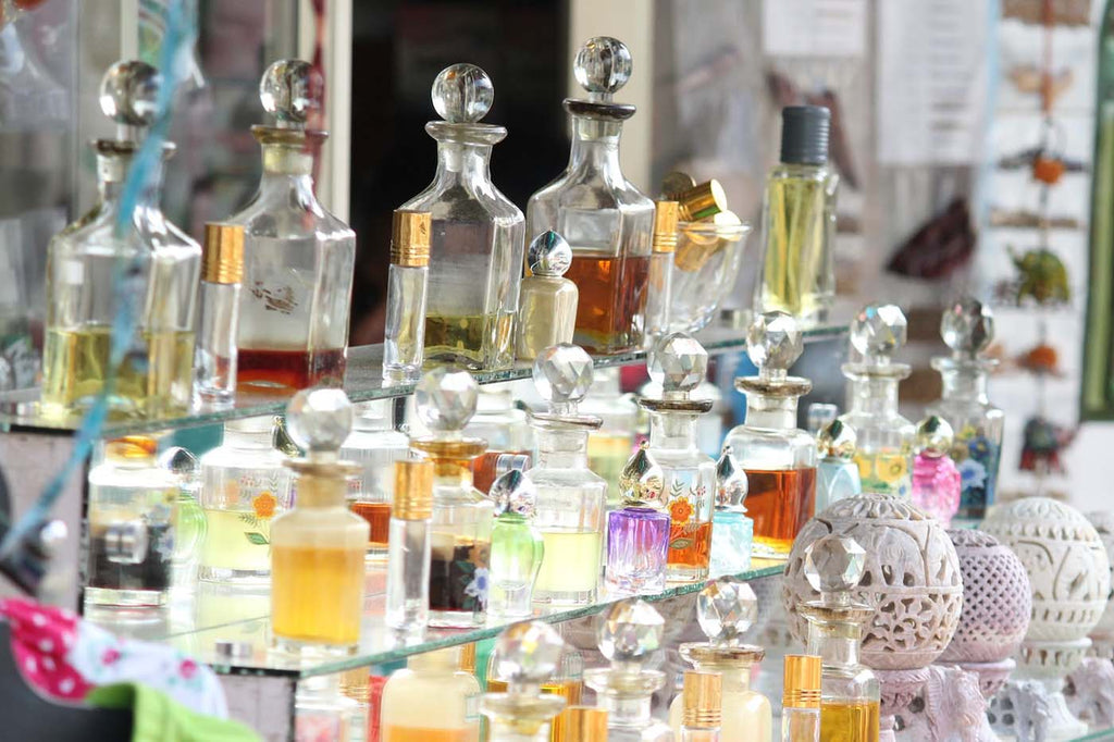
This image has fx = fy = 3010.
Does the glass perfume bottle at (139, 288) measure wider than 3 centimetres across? yes
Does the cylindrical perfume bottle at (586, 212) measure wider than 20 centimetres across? no
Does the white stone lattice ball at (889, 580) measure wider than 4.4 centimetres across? yes
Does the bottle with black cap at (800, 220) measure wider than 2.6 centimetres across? yes
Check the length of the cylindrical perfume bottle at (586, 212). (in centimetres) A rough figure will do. 16 centimetres
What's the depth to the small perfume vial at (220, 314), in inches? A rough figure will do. 52 inches
